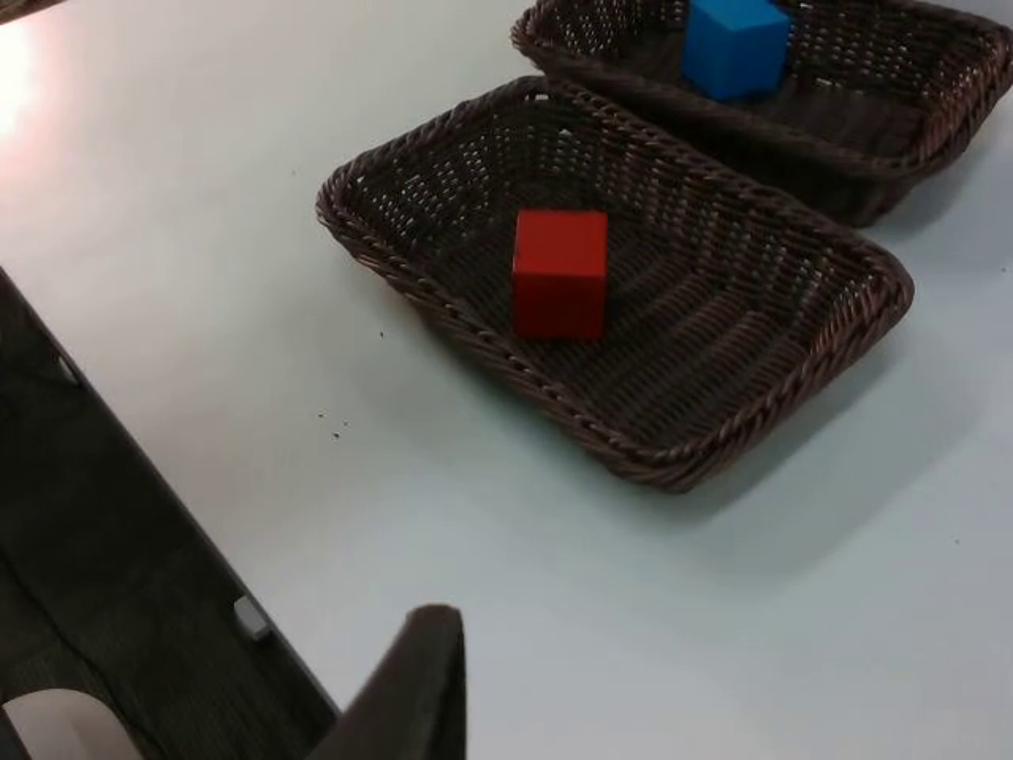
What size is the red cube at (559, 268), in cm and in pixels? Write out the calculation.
Real span ~ 6.8 cm
Opposite edges: (557, 337), (562, 211)
Apparent span = sqrt((562 - 557)**2 + (337 - 211)**2) = 126 px
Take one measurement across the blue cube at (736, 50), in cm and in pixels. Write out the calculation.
Real span ~ 6.7 cm
Opposite edges: (684, 50), (785, 50)
Apparent span = 785 - 684 = 101 px
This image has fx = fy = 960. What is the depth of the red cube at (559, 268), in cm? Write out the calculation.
Distance = focal length * real span / apparent span = 960 * 6.8 / 126 = 51.8 cm
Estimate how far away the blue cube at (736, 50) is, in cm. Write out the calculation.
Distance = focal length * real span / apparent span = 960 * 6.7 / 101 = 63.7 cm
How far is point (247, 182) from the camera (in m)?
0.658
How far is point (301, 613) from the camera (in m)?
0.440
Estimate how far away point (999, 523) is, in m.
0.455
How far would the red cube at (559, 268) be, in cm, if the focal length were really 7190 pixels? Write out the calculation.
Distance = focal length * real span / apparent span = 7190 * 6.8 / 126 = 388.0 cm
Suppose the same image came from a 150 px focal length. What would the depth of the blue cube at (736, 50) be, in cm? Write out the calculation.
Distance = focal length * real span / apparent span = 150 * 6.7 / 101 = 10.0 cm
